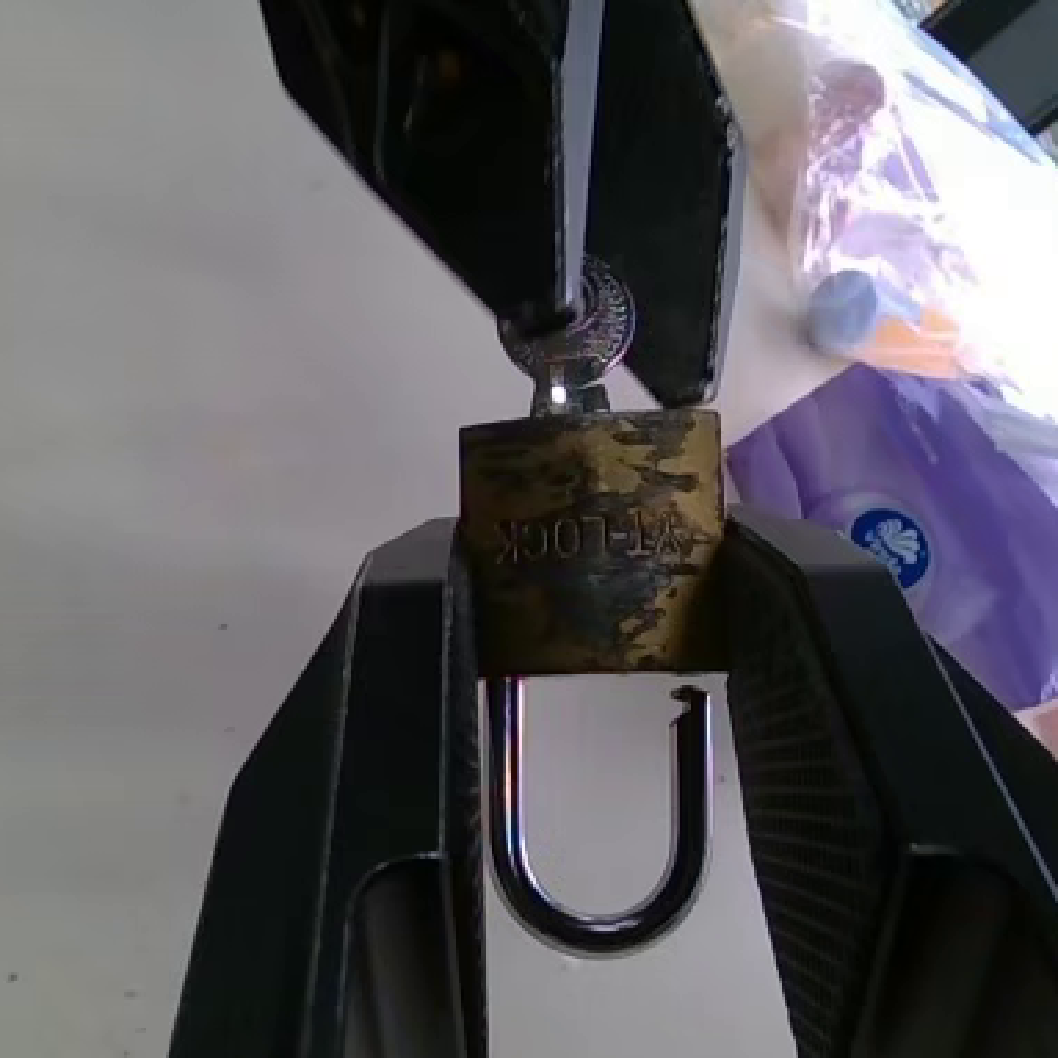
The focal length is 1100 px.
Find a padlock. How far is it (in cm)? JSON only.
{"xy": [592, 512], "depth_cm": 9.4}
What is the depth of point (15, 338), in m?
0.22
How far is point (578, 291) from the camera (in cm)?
10.1
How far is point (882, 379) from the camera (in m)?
0.33
